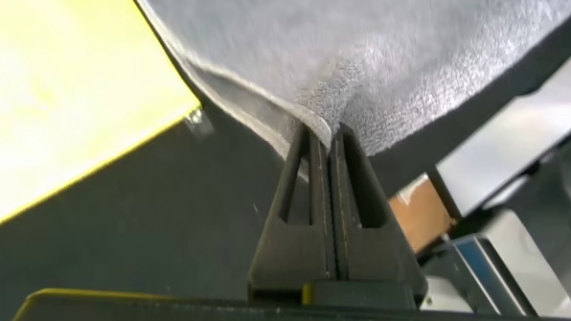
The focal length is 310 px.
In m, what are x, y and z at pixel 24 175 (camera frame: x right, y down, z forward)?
(-0.193, 0.011, 0.227)

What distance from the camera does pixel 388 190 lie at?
0.343 meters

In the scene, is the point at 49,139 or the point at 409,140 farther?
the point at 409,140

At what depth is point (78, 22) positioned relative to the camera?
0.760ft

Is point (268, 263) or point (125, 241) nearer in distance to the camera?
point (268, 263)

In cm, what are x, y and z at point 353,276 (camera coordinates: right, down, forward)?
(1.7, 3.0, 8.0)

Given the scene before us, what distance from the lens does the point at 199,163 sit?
273 mm

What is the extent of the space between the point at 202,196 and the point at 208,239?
3.9 cm

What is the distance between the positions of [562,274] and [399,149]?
27.0 centimetres

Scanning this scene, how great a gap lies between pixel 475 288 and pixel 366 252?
37.2 centimetres

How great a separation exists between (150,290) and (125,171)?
0.343ft

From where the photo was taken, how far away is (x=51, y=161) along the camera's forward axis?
0.232 meters

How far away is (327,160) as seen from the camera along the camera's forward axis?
11.7 cm

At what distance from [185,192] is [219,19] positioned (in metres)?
0.148

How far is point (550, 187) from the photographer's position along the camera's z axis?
0.387m

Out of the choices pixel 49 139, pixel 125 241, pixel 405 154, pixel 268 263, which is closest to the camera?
pixel 268 263

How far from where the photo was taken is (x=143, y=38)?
247 mm

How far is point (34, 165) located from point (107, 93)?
0.075m

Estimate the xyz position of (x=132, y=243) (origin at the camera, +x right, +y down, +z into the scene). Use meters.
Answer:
(-0.128, 0.070, 0.259)

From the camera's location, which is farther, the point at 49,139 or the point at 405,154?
the point at 405,154

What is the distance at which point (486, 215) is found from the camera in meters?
0.383

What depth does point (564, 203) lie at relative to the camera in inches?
15.33

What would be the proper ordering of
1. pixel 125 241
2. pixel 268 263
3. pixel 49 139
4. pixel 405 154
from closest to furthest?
pixel 268 263 → pixel 49 139 → pixel 125 241 → pixel 405 154
